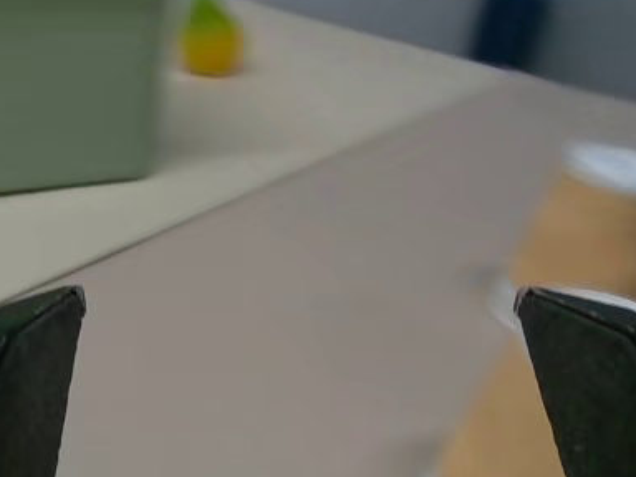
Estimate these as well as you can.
Input: Compute the norm of the vector from the spot at pixel (x=600, y=259) to the spot at pixel (x=237, y=245).
Options: 17.3 cm | 35.2 cm
Output: 17.3 cm
Input: Compute the norm of the vector from the spot at pixel (x=67, y=197) to the spot at pixel (x=239, y=212).
Options: 20.3 cm | 10.2 cm
Output: 10.2 cm
Input: Compute the norm of the vector from the spot at pixel (x=231, y=27) to the spot at pixel (x=446, y=462).
Options: 34.4 cm | 49.6 cm
Output: 49.6 cm
Input: Tell me the distance from the viewpoint to the spot at pixel (x=229, y=191).
Options: 61.6 cm | 41.0 cm | 27.2 cm
Output: 41.0 cm
Input: Which is the far one, the spot at pixel (x=600, y=259) or the spot at pixel (x=446, y=462)?
Options: the spot at pixel (x=446, y=462) | the spot at pixel (x=600, y=259)
Output: the spot at pixel (x=600, y=259)
Input: Depth of the spot at pixel (x=237, y=245) from the viewer?
Options: 62.9 cm | 35.2 cm
Output: 35.2 cm
Input: the depth at the spot at pixel (x=67, y=197)?
Options: 37.3 cm | 25.5 cm | 17.5 cm
Output: 37.3 cm
Input: what is distance of the spot at pixel (x=231, y=27) to the camera
Options: 101.7 cm | 61.1 cm
Output: 61.1 cm
